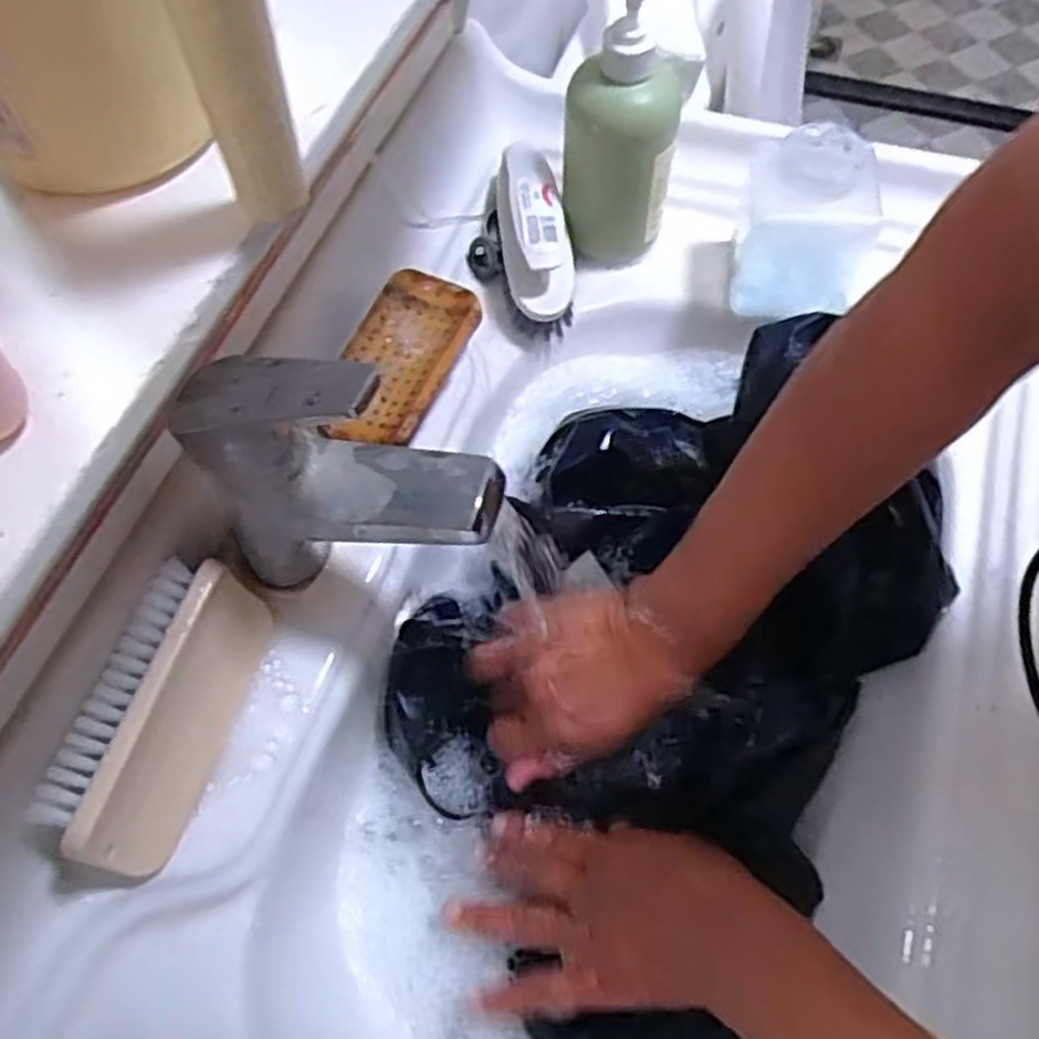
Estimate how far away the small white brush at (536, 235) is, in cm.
57.9
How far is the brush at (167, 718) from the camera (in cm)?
40.6
